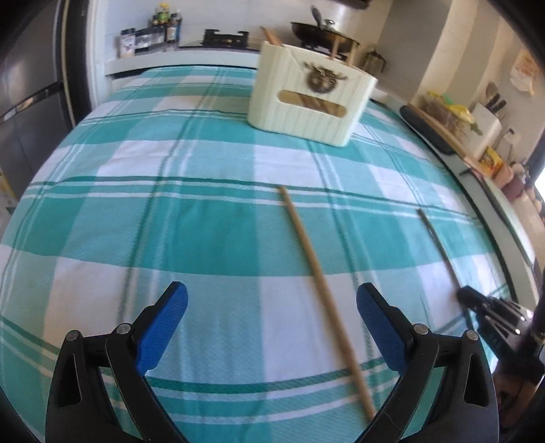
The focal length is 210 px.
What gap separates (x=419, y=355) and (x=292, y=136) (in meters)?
0.294

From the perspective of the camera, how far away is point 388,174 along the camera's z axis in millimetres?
289

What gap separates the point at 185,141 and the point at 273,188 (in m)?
0.128

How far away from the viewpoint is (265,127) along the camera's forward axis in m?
0.273

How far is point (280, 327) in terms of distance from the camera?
129 mm

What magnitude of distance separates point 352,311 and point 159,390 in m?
0.146

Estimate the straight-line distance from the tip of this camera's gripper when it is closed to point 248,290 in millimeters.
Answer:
21

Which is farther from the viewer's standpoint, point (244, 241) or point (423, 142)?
point (423, 142)

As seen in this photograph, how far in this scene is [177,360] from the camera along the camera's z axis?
100 mm

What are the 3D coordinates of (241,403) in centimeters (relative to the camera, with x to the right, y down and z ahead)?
(-1.8, 10.7, 9.2)

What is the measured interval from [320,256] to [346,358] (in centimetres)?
8.5

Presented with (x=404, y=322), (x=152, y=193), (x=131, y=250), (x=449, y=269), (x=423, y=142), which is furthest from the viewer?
(x=423, y=142)

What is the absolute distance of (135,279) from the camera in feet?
0.406

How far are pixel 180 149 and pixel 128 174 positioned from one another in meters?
0.069

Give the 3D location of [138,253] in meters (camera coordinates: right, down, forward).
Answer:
(-0.100, 0.021, 0.136)

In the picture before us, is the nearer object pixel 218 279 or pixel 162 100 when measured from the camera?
pixel 218 279

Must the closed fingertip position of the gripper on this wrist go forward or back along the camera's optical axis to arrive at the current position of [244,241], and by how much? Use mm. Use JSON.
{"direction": "forward", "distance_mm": 34}

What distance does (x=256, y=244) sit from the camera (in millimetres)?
165

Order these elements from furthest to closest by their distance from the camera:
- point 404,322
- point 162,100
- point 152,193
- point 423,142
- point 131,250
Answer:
point 423,142
point 162,100
point 152,193
point 131,250
point 404,322

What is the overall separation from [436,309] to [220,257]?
0.724ft

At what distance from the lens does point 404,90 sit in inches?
28.08

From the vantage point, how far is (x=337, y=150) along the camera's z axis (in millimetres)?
292

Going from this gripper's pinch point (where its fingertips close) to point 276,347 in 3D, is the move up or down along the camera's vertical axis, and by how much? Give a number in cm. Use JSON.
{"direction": "down", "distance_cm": 4.4}

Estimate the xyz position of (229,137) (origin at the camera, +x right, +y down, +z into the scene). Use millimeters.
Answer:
(-53, -112, 249)

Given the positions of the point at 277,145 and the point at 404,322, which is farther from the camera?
the point at 277,145

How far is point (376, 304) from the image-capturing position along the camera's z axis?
0.270 ft

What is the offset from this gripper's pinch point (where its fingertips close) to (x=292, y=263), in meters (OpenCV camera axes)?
(0.017, -0.006, 0.030)
